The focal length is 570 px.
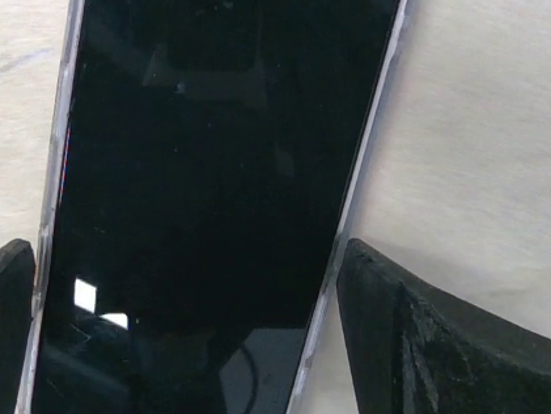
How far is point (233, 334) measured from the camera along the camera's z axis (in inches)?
6.04

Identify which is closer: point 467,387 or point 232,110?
point 467,387

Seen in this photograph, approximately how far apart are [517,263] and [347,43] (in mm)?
72

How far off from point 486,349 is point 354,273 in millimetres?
52

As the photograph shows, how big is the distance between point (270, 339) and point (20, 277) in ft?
0.223

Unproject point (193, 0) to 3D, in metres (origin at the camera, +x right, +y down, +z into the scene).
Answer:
(-0.019, -0.048, 0.130)

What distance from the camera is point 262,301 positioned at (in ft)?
0.498

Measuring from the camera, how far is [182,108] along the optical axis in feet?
0.450

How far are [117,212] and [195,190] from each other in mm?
21

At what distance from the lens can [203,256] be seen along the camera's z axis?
14.7 cm

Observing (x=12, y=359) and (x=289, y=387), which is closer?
(x=12, y=359)

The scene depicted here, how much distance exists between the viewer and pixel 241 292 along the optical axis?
0.151 meters

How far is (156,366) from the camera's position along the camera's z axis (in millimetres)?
153

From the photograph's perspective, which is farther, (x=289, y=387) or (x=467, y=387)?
(x=289, y=387)

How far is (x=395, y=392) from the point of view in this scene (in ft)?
0.351

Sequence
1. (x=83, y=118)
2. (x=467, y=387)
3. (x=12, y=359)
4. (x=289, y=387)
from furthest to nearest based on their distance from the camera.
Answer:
(x=289, y=387) → (x=83, y=118) → (x=12, y=359) → (x=467, y=387)

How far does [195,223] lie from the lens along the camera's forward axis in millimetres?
145

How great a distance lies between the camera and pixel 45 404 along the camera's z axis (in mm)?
151

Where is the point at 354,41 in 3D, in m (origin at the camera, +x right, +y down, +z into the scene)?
(0.018, -0.039, 0.136)

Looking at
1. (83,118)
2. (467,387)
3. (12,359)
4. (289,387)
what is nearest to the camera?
(467,387)

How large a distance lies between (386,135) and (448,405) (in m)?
0.077

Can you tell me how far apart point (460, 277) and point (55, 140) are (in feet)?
0.363

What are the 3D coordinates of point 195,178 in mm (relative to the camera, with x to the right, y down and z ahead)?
(-20, -7, 142)
